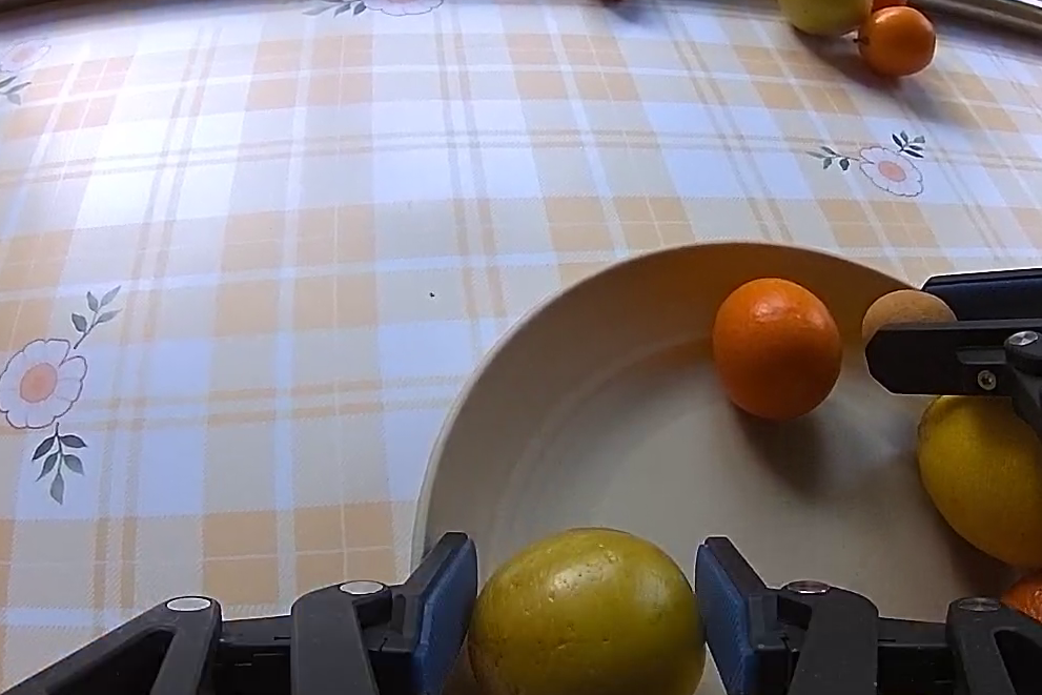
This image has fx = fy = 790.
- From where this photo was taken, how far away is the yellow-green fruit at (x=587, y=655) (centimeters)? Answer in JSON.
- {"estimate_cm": 11.8}
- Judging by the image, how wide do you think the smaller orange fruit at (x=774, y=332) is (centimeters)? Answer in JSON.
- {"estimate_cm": 3.3}
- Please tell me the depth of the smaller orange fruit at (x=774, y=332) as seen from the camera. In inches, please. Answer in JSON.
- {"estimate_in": 7.5}
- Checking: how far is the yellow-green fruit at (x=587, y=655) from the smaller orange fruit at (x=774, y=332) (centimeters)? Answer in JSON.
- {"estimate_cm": 10.1}
